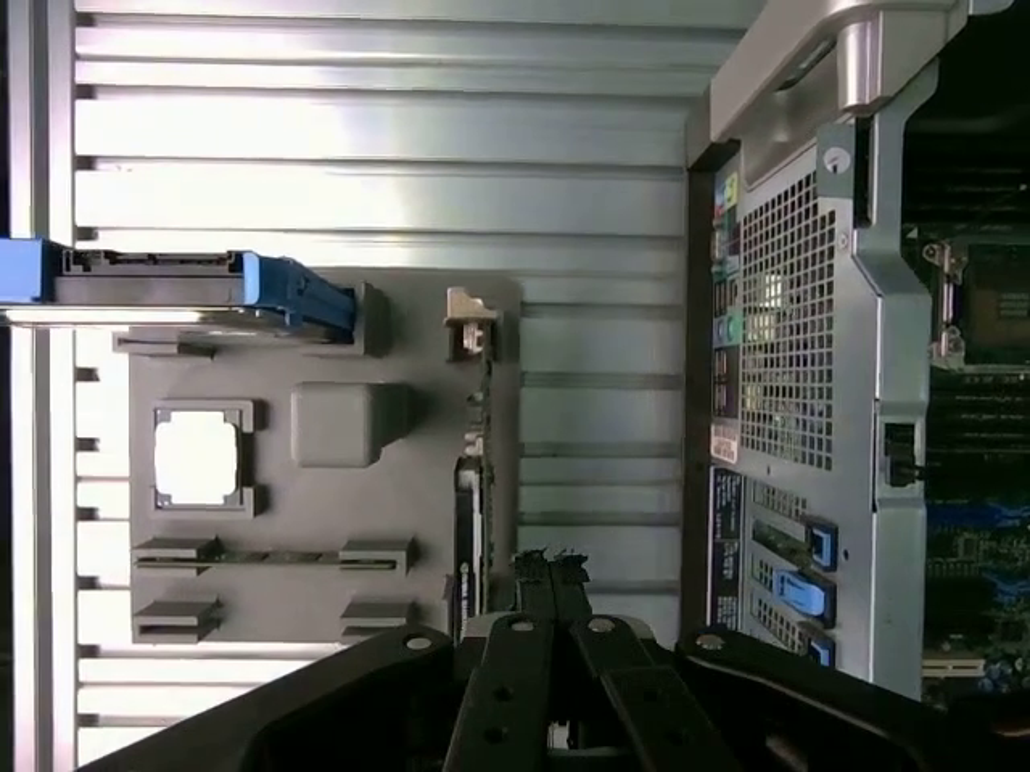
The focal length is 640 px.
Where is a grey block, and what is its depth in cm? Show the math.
Location: (345, 422)
Endpoints: (350, 383), (350, 467)
Size in the image = 467 - 383 = 84 px
Real size ≈ 2.9 cm
Depth = focal length × real size / size in the image = 640 × 2.9 / 84 = 22.1 cm
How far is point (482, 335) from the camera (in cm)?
27.8
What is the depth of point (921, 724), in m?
0.080
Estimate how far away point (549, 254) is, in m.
0.361
